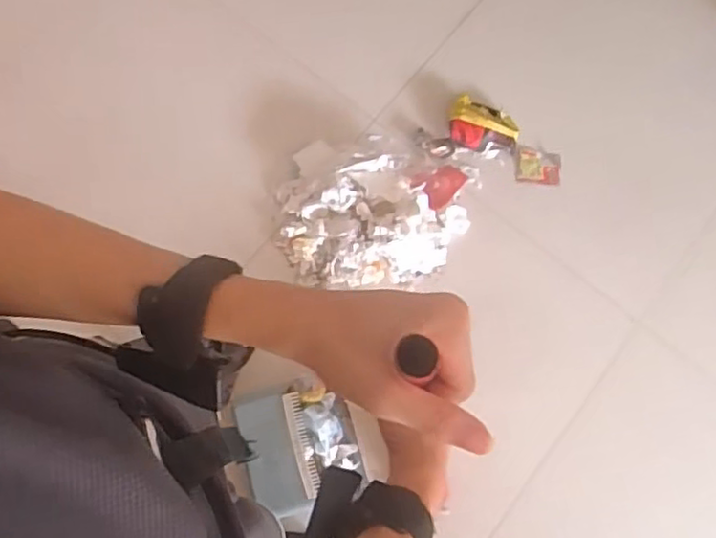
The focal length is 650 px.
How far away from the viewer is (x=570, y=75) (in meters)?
1.91

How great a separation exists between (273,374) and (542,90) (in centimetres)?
114.9

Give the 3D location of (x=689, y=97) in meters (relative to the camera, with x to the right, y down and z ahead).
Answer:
(0.931, -0.482, 1.885)

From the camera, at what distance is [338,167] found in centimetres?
154.5

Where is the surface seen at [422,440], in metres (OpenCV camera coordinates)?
(0.049, 0.132, 0.505)

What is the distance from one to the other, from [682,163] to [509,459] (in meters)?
0.96

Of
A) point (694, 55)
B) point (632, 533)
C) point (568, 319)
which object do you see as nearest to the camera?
point (632, 533)

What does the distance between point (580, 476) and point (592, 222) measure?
0.63 m

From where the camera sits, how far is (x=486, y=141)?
164.2cm

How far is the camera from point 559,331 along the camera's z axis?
1.64 metres

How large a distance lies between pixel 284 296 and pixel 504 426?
1341 millimetres

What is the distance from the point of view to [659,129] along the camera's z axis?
1.89 m

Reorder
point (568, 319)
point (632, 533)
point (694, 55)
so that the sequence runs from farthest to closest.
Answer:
1. point (694, 55)
2. point (568, 319)
3. point (632, 533)

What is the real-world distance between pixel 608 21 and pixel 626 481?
127.5cm

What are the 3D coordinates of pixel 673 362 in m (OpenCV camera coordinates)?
(0.752, 0.223, 1.600)

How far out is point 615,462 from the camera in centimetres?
153.6

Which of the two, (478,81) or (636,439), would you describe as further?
(478,81)

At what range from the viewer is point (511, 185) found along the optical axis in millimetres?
1647

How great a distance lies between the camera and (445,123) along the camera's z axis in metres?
1.81

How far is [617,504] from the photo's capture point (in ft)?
4.96

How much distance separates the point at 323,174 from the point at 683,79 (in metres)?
1.10

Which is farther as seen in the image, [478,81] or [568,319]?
[478,81]

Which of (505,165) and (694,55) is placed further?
(694,55)
